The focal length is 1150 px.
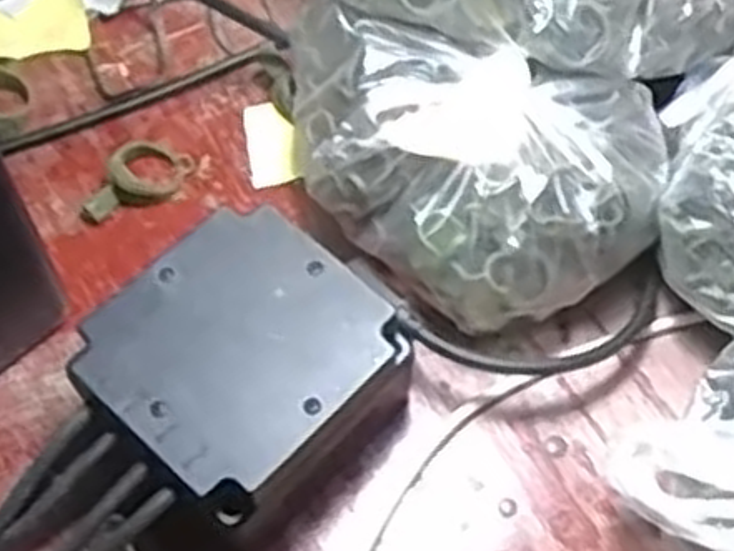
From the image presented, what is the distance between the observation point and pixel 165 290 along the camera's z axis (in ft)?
1.142

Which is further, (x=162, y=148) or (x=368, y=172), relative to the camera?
(x=162, y=148)

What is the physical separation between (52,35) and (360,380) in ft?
0.709

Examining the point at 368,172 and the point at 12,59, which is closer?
the point at 368,172

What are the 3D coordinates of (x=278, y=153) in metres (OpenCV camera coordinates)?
(-0.033, -0.045, 0.427)

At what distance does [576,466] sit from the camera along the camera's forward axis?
37.0cm

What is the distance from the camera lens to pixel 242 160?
43.3 cm

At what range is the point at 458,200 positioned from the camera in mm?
353

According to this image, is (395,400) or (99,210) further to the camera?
(99,210)

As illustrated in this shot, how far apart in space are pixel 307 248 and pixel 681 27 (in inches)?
5.86

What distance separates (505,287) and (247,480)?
3.96 inches

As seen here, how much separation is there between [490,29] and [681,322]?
0.393 ft

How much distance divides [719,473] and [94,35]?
11.42 inches

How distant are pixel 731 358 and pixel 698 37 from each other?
11.5 centimetres

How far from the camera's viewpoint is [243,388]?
0.332 m

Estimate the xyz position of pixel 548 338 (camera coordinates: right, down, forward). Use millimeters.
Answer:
(63, 22, 395)

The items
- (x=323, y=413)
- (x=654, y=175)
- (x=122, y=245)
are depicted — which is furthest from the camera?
(x=122, y=245)

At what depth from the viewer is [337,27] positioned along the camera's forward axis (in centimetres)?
38.2

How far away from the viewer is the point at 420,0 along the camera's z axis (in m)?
0.365

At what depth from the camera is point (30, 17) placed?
46.4cm

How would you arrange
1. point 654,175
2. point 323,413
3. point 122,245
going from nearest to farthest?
point 323,413, point 654,175, point 122,245

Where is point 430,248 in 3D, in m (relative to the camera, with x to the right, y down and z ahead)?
(0.020, -0.008, 0.360)

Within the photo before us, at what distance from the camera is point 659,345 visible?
1.282ft
